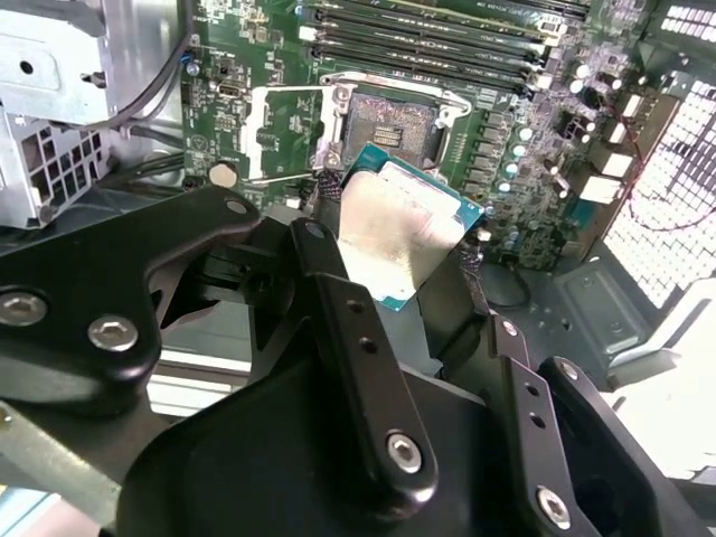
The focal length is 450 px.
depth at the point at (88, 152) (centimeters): 31
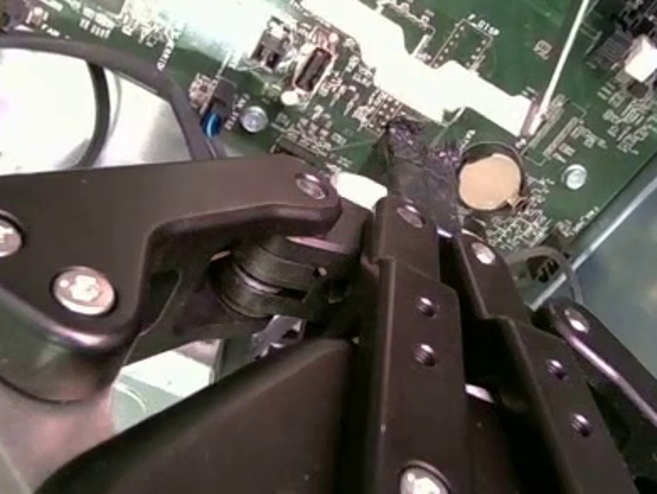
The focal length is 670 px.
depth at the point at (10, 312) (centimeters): 7
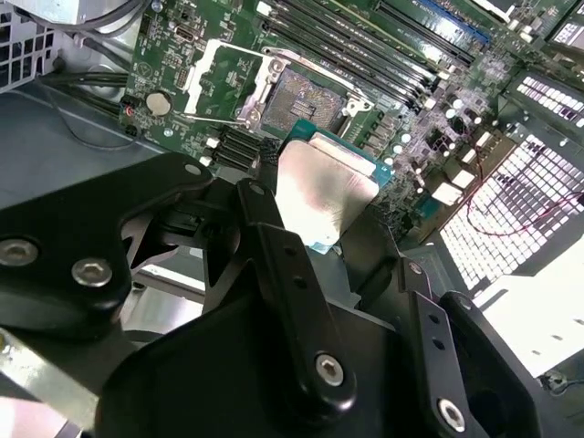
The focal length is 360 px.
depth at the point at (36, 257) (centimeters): 6
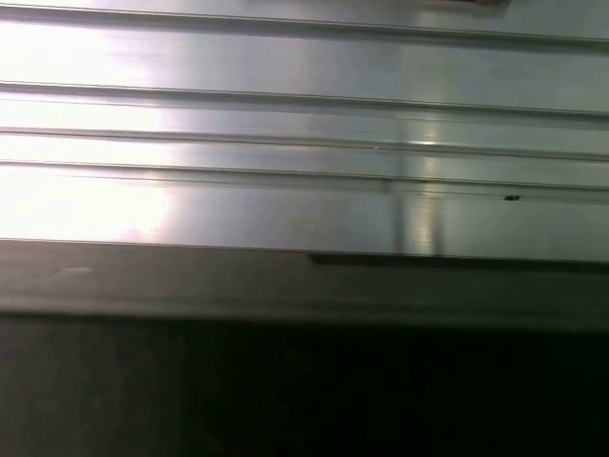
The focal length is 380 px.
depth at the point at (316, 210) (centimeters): 20
